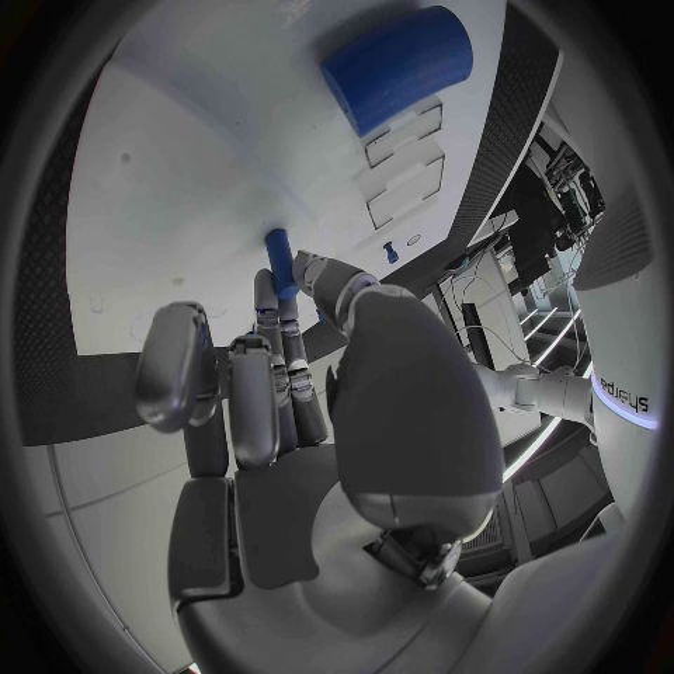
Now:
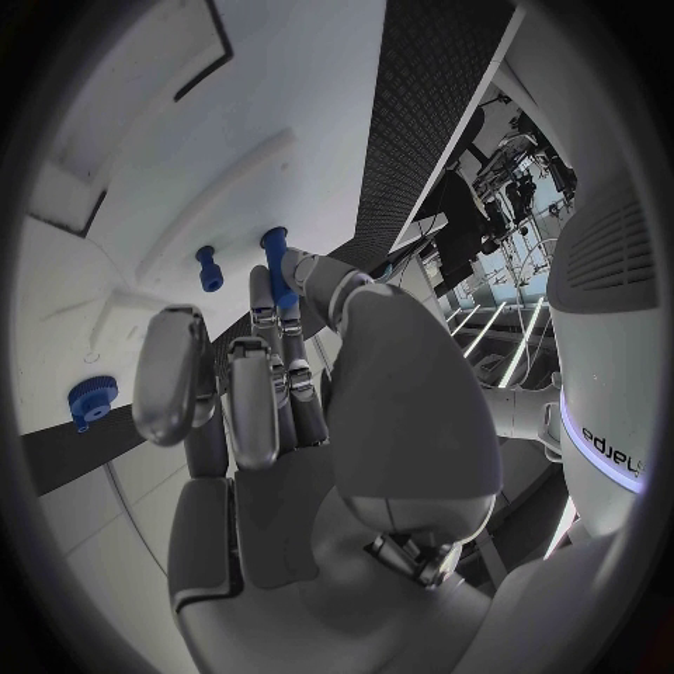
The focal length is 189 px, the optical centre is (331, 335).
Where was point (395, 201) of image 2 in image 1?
[473, 213]
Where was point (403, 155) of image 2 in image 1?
[479, 190]
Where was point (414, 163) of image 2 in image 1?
[486, 191]
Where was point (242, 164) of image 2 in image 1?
[416, 207]
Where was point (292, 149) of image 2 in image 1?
[433, 201]
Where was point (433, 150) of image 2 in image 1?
[497, 183]
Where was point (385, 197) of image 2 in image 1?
[467, 212]
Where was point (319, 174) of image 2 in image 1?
[439, 208]
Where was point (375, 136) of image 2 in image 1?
[465, 187]
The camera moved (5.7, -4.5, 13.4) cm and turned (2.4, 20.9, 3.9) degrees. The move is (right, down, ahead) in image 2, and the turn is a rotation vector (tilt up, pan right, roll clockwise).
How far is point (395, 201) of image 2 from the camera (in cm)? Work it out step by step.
Same point in image 1: (473, 213)
Lens distortion: too large to triangulate
Depth by eye ~ 21.1 cm
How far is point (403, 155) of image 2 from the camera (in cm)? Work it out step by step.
Same point in image 1: (479, 190)
Lens distortion: too large to triangulate
Depth by eye ~ 13.3 cm
